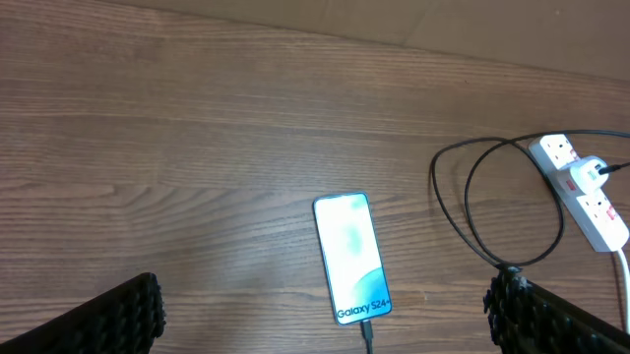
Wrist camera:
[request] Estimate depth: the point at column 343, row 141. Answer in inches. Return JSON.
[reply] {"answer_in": 18.0}
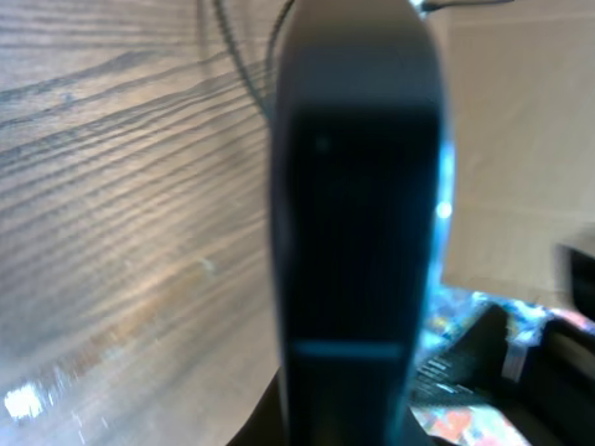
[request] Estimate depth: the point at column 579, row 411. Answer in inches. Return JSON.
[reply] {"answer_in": 7.8}
